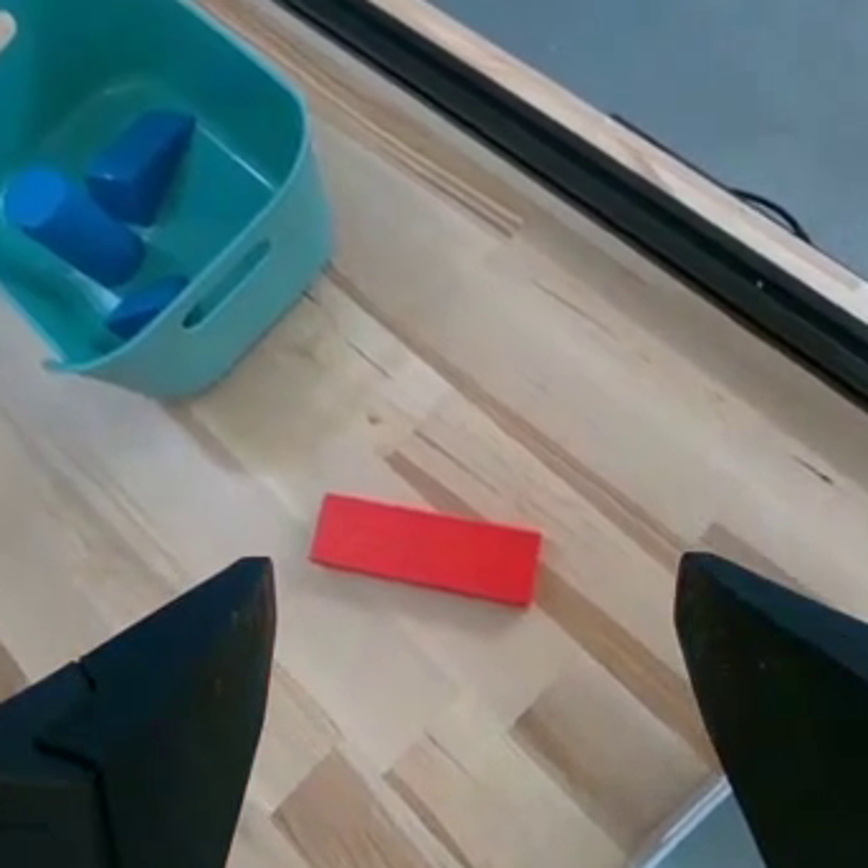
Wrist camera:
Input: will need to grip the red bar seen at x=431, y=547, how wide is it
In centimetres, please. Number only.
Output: 3.0
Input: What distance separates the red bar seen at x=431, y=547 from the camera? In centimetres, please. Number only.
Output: 32.6
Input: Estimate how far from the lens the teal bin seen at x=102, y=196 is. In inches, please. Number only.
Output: 15.9
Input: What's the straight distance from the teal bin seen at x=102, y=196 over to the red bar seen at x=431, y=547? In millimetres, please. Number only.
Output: 242
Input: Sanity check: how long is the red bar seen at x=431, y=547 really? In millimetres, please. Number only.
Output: 91
